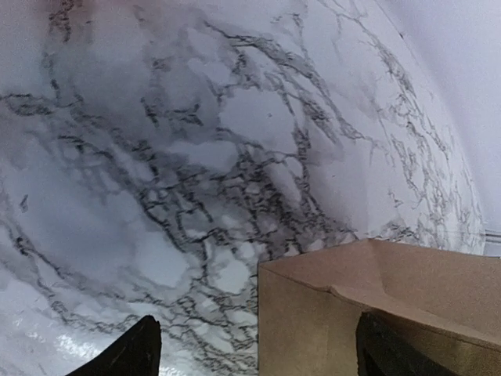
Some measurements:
- What is the bag located at (x=430, y=299)'s position relative to the fingertips, in the tool frame?
A. right by 3.1in, up by 0.1in, forward by 0.2in B. left by 3.1in, up by 0.1in, forward by 0.2in
- A.
